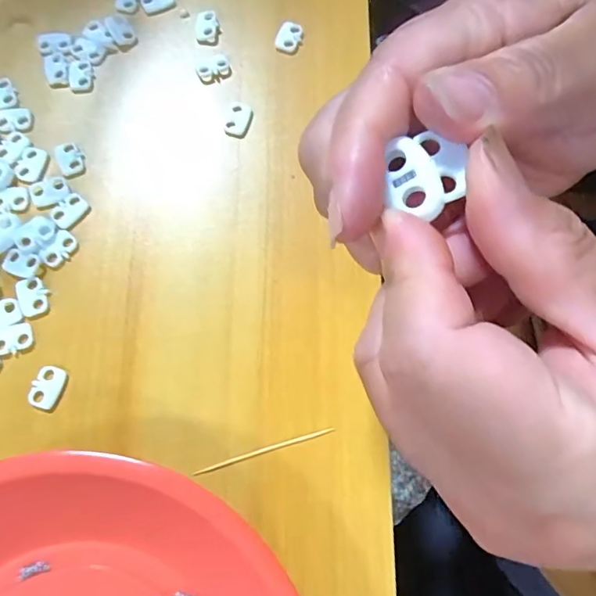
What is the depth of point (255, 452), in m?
0.219
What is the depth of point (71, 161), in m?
0.257
